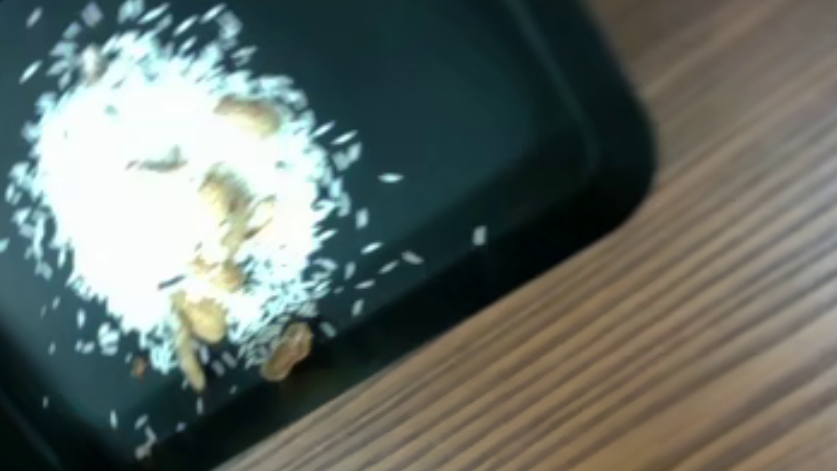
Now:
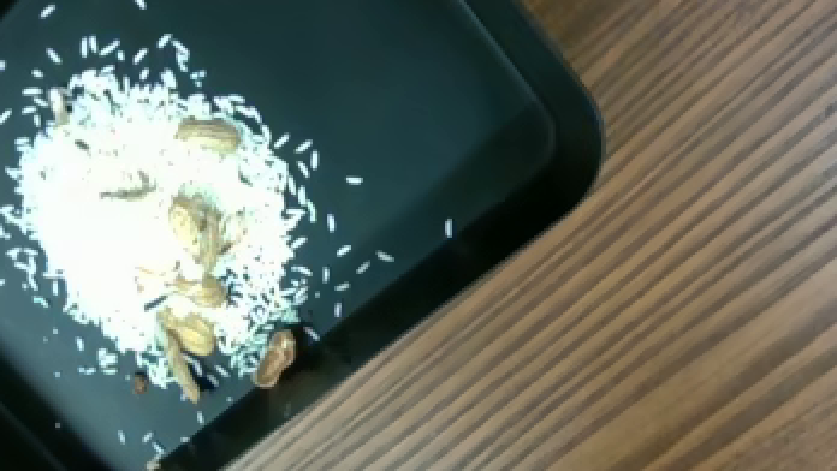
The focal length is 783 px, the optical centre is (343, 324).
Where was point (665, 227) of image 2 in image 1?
[689, 256]
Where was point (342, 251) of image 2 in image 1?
[370, 248]
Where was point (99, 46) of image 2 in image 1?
[145, 9]
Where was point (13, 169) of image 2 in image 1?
[32, 127]
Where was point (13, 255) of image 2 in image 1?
[19, 219]
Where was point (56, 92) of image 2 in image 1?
[91, 51]
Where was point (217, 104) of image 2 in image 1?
[261, 84]
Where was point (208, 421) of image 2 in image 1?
[207, 411]
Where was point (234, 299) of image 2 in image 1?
[252, 286]
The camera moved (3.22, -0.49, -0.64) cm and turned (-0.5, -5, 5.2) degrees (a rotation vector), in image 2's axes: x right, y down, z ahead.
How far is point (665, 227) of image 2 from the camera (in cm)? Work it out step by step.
Same point in image 1: (689, 256)
Lens distortion: small
With the camera's turn undone = (689, 256) rotated by (0.5, 5, -5.2) degrees = (766, 210)
Shift in x = 766 − 665 = 101 px
Pixels from centre = 766 − 343 = 423 px
Depth = (focal length × move right − pixels from centre × move ahead) ÷ shift = (783 × 3.22 − 423 × (-0.64)) ÷ 101 = (2521.26 − (-270.72)) ÷ 101 = 2791.98 ÷ 101 = 27.6 cm
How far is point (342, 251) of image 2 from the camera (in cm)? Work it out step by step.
Same point in image 1: (370, 248)
Lens distortion: small
With the camera's turn undone = (370, 248) rotated by (0.5, 5, -5.2) degrees = (431, 235)
Shift in x = 431 − 342 = 89 px
Pixels from centre = 431 − 343 = 88 px
Depth = (focal length × move right − pixels from centre × move ahead) ÷ shift = (783 × 3.22 − 88 × (-0.64)) ÷ 89 = (2521.26 − (-56.32)) ÷ 89 = 2577.58 ÷ 89 = 29.0 cm
